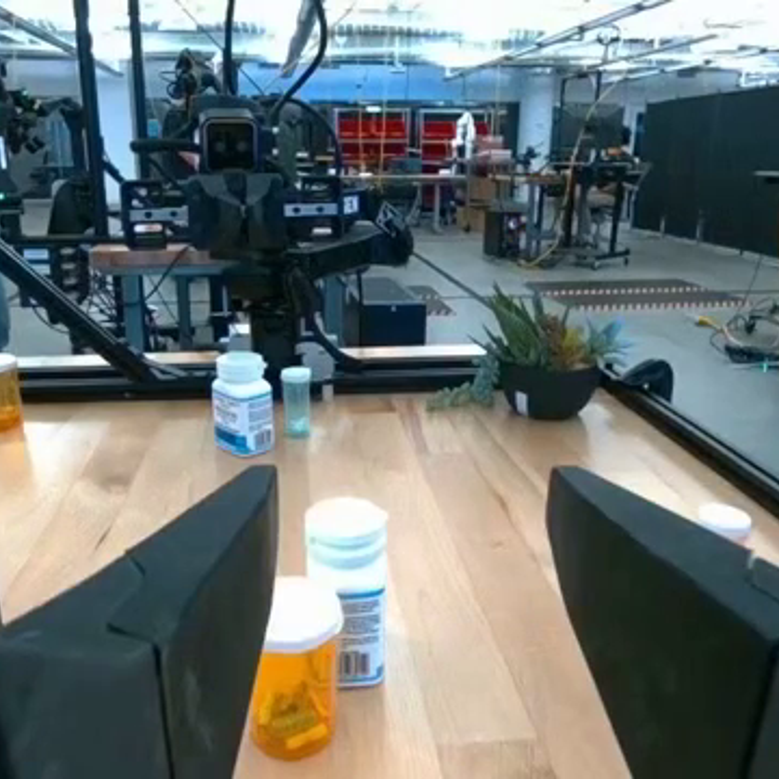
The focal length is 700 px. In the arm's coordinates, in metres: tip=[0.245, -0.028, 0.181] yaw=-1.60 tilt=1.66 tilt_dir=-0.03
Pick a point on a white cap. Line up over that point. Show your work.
White cap: pixel (301, 626)
Where the gripper would land: below the image
Gap right in the image ~ -0.033 m
Gap up in the image ~ 0.151 m
Image right, in the arm's axes = (cos(yaw), sin(yaw)) = (cos(-1.60), sin(-1.60)) = (-0.029, -1.000)
Image up, in the arm's axes = (-sin(yaw), cos(yaw)) = (1.000, -0.029)
Move = gap right * image right + gap up * image up = -0.033 * (-0.029, -1.000) + 0.151 * (1.000, -0.029) = (0.152, 0.029) m
Goal = tip + move = (0.245, -0.028) + (0.152, 0.029) = (0.397, 0.001) m
Length of the move = sqrt(0.152**2 + 0.029**2) = 0.155 m
Lined up already (within 0.02 m)? 0.155 >= 0.02, so no
